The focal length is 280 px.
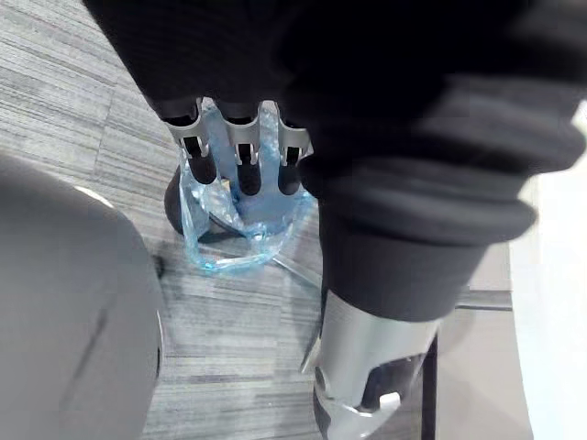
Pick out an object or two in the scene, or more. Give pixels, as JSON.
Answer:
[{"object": "blue bag", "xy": [240, 247]}]

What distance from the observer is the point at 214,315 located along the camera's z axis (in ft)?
2.121

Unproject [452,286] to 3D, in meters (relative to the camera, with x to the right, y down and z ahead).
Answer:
(0.036, 0.014, 0.067)

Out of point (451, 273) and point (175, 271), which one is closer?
point (451, 273)

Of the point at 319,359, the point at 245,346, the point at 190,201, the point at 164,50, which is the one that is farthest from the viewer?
the point at 245,346

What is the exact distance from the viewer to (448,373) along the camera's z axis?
973 millimetres

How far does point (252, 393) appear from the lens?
0.679 meters

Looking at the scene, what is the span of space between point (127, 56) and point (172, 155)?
62.4cm

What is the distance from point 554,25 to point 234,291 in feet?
2.292

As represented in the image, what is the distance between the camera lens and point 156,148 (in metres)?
0.609

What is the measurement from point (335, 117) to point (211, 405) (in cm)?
73.4

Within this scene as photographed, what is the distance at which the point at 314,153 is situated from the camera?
0.066 m

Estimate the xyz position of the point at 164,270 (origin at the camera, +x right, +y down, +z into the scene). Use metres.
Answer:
(-0.294, 0.089, 0.598)

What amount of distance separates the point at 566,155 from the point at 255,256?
1.377 feet

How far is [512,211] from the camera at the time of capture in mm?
52

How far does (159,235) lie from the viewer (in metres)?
0.597

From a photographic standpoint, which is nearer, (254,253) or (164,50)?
(164,50)

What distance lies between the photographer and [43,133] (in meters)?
0.505
